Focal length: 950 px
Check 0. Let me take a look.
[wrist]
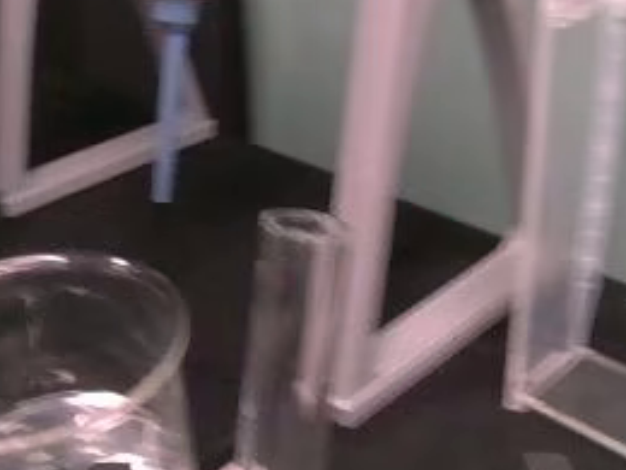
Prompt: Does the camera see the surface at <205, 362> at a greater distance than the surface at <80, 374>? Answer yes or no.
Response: Yes.

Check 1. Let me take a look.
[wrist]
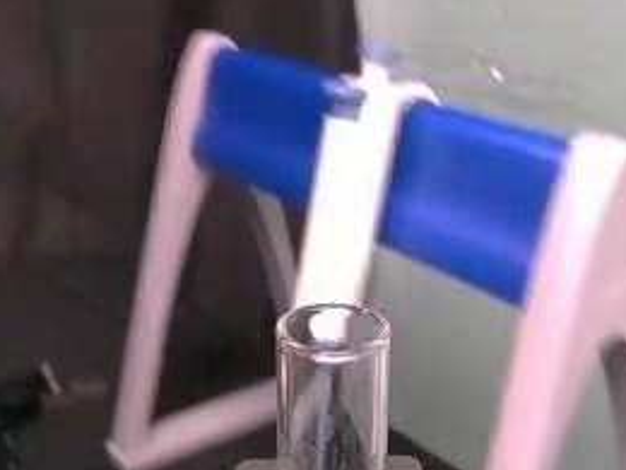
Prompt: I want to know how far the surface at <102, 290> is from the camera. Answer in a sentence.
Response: The surface at <102, 290> lies at roughly 84.7 centimeters from the camera.

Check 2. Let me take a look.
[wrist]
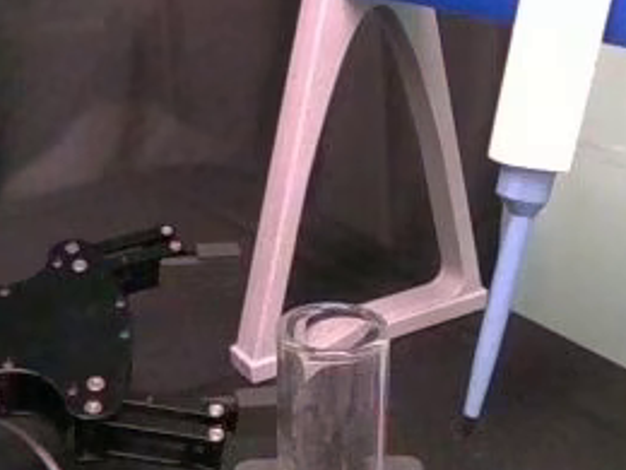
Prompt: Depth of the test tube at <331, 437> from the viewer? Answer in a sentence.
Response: Measured from the camera, the test tube at <331, 437> is 13.8 centimeters away.

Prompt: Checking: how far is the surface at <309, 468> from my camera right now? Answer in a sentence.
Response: In this image, the depth of the surface at <309, 468> is roughly 14.0 centimeters.

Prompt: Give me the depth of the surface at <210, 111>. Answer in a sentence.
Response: The picture puts the surface at <210, 111> at a depth of 82.8 centimeters.

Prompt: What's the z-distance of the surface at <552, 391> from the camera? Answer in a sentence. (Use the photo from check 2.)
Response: Measured from the camera, the surface at <552, 391> is 51.0 centimeters away.

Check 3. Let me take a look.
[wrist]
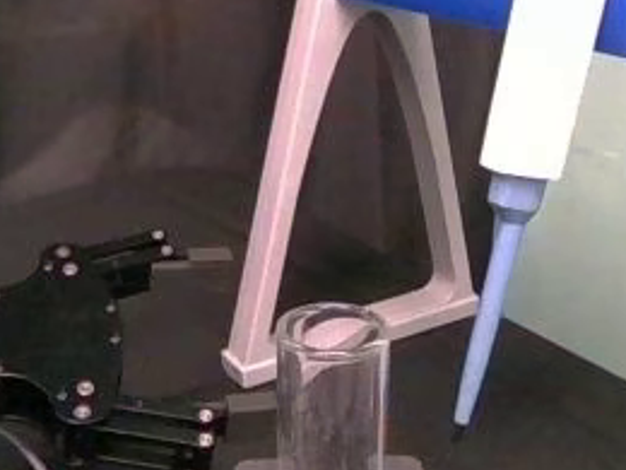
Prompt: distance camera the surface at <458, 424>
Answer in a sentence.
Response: The distance between the lens and the surface at <458, 424> is 37.6 centimeters.

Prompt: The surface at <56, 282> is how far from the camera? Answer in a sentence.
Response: The picture puts the surface at <56, 282> at a depth of 35.7 centimeters.

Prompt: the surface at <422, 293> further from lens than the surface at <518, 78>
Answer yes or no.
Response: Yes.

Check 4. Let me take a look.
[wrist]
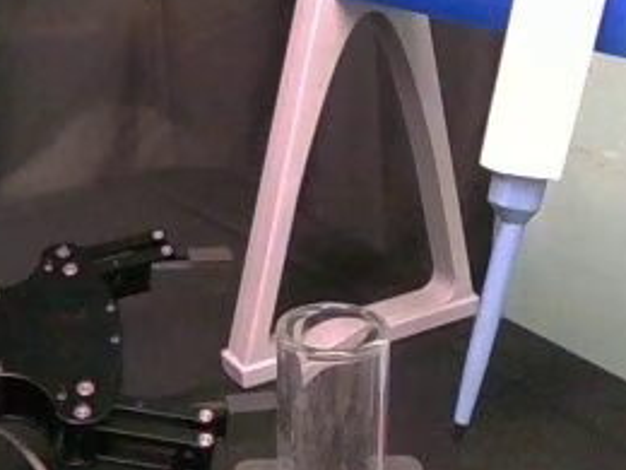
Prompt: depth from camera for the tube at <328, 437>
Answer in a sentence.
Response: The distance between the lens and the tube at <328, 437> is 13.7 centimeters.

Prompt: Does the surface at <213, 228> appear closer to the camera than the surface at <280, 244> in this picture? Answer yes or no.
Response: No.

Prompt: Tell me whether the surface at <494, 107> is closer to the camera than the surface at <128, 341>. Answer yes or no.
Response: Yes.

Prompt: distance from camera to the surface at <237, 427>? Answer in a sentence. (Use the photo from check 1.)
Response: The surface at <237, 427> lies at roughly 66.4 centimeters from the camera.

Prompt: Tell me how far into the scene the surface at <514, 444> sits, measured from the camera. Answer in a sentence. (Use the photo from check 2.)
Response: The depth at the surface at <514, 444> is 47.1 centimeters.

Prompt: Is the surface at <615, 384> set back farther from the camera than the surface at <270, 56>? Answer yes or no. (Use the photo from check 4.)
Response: No.

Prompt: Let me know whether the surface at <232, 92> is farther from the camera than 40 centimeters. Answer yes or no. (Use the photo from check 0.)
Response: Yes.

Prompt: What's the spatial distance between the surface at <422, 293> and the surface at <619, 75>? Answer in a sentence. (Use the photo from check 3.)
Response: The direct distance between the surface at <422, 293> and the surface at <619, 75> works out to 32.8 centimeters.

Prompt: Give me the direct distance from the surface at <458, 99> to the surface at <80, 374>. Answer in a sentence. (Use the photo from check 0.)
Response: The distance from the surface at <458, 99> to the surface at <80, 374> is 63.6 centimeters.

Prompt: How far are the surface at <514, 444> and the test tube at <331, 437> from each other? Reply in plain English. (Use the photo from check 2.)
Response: Straight-line distance, the surface at <514, 444> to the test tube at <331, 437>: 35.3 centimeters.

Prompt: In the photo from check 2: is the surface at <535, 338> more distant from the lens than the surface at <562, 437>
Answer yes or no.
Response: Yes.

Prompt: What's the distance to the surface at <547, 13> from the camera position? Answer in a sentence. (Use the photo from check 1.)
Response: The picture puts the surface at <547, 13> at a depth of 80.9 centimeters.

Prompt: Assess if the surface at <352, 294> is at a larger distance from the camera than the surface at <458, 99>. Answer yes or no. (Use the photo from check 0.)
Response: No.

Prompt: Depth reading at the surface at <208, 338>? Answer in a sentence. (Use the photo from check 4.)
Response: In camera coordinates, the surface at <208, 338> has a depth of 55.7 centimeters.

